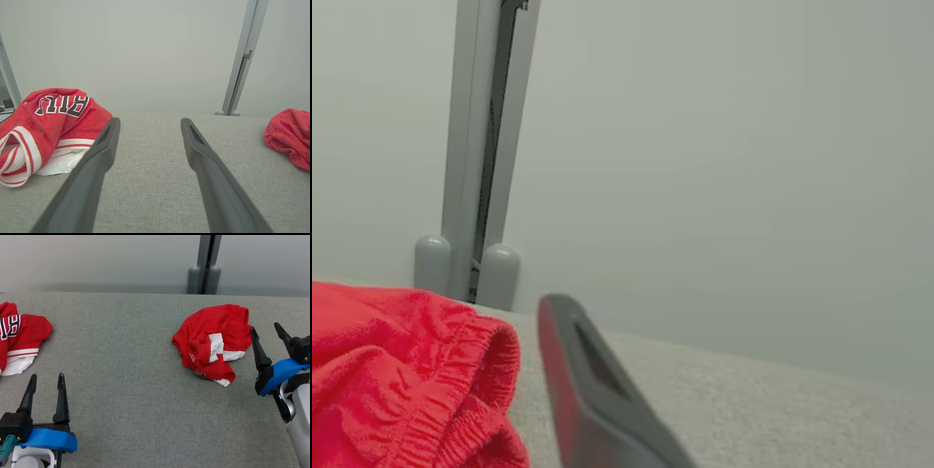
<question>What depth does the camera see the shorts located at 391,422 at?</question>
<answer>It's about 188 mm away.</answer>
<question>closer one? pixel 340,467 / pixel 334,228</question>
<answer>Pixel 340,467 is closer to the camera.</answer>
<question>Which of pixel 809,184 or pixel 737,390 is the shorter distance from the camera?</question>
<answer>Pixel 737,390 is nearer.</answer>
